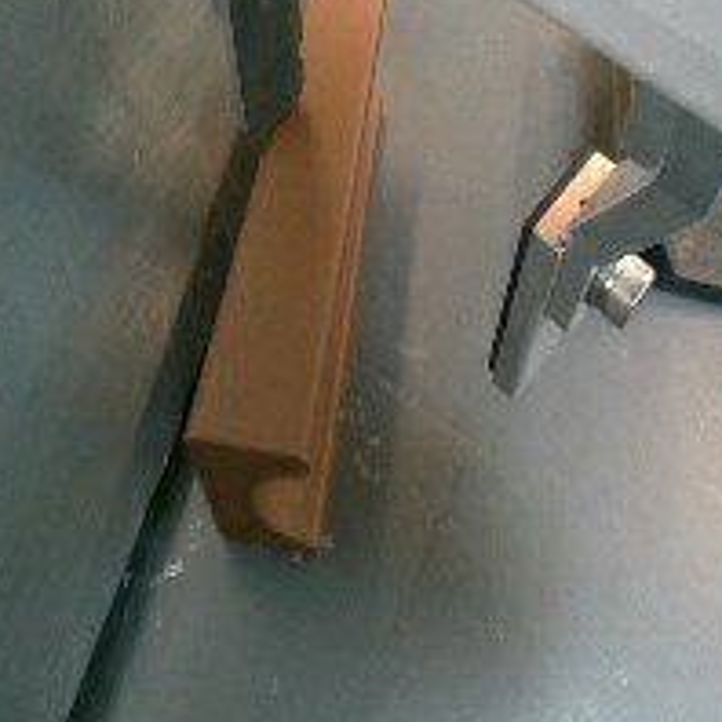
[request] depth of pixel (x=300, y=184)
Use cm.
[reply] 15.6
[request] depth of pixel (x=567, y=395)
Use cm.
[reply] 18.5
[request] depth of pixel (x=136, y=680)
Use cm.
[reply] 14.8
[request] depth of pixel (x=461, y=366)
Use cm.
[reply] 18.9
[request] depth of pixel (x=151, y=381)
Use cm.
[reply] 16.3
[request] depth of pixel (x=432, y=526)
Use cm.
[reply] 16.6
